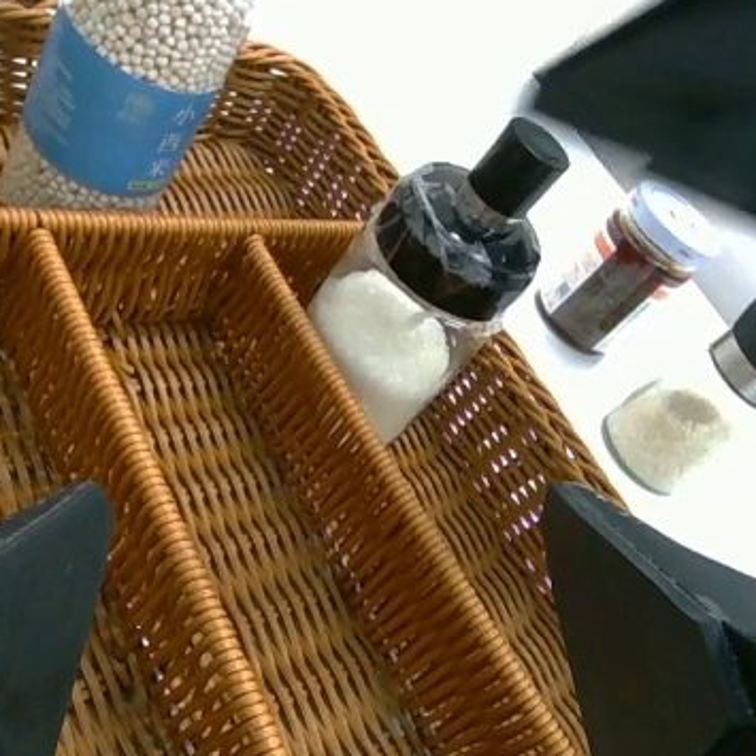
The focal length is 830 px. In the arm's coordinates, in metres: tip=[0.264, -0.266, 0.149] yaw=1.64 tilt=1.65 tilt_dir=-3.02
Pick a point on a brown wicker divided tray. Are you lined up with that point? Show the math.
Brown wicker divided tray: at (173, 612)
Going straight down, the gripper lands at: (98, 747)
Gap right in the image ≈ 0.003 m
Gap up in the image ≈ 0.024 m
Image right, in the arm's axes = (cos(yaw), sin(yaw)) = (cos(1.64), sin(1.64)) = (-0.069, 0.998)
Image up, in the arm's axes = (-sin(yaw), cos(yaw)) = (-0.998, -0.069)
Move = gap right × image right + gap up × image up = 0.003 × (-0.069, 0.998) + 0.024 × (-0.998, -0.069) = (-0.024, 0.001) m
Goal = tip + move = (0.264, -0.266) + (-0.024, 0.001) = (0.240, -0.265) m
Length of the move = √((-0.024)² + 0.001²) = 0.024 m
Lined up (within 0.02 m)? 0.024 ≥ 0.02, so no
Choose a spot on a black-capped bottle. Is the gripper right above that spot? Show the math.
Black-capped bottle: at (439, 271)
Going straight down, the gripper lands at: (98, 747)
Gap right in the image ≈ 0.052 m
Gap up in the image ≈ 0.134 m
Image right, in the arm's axes = (cos(yaw), sin(yaw)) = (cos(1.64), sin(1.64)) = (-0.069, 0.998)
Image up, in the arm's axes = (-sin(yaw), cos(yaw)) = (-0.998, -0.069)
Move = gap right × image right + gap up × image up = 0.052 × (-0.069, 0.998) + 0.134 × (-0.998, -0.069) = (-0.137, 0.043) m
Goal = tip + move = (0.264, -0.266) + (-0.137, 0.043) = (0.127, -0.223) m
Length of the move = √((-0.137)² + 0.043²) = 0.144 m
Lined up (within 0.02 m)? 0.144 ≥ 0.02, so no
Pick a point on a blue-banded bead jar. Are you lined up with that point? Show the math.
Blue-banded bead jar: at (141, 58)
Going straight down, the gripper lands at: (98, 747)
Gap right in the image ≈ -0.059 m (measured parallel to the ground, though from here the point appears right of the landing spot)
Gap up in the image ≈ 0.172 m
Image right, in the arm's axes = (cos(yaw), sin(yaw)) = (cos(1.64), sin(1.64)) = (-0.069, 0.998)
Image up, in the arm's axes = (-sin(yaw), cos(yaw)) = (-0.998, -0.069)
Move = gap right × image right + gap up × image up = -0.059 × (-0.069, 0.998) + 0.172 × (-0.998, -0.069) = (-0.168, -0.071) m
Goal = tip + move = (0.264, -0.266) + (-0.168, -0.071) = (0.096, -0.337) m
Length of the move = √((-0.168)² + (-0.071)²) = 0.182 m
Lined up (within 0.02 m)? 0.182 ≥ 0.02, so no
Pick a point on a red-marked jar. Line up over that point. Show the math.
Red-marked jar: at (620, 271)
Going straight down, the gripper lands at: (98, 747)
Gap right in the image ≈ 0.223 m
Gap up in the image ≈ 0.303 m
Image right, in the arm's axes = (cos(yaw), sin(yaw)) = (cos(1.64), sin(1.64)) = (-0.069, 0.998)
Image up, in the arm's axes = (-sin(yaw), cos(yaw)) = (-0.998, -0.069)
Move = gap right × image right + gap up × image up = 0.223 × (-0.069, 0.998) + 0.303 × (-0.998, -0.069) = (-0.318, 0.202) m
Goal = tip + move = (0.264, -0.266) + (-0.318, 0.202) = (-0.054, -0.064) m
Length of the move = √((-0.318)² + 0.202²) = 0.377 m
Lined up to begin with (within 0.02 m)? 0.377 ≥ 0.02, so no
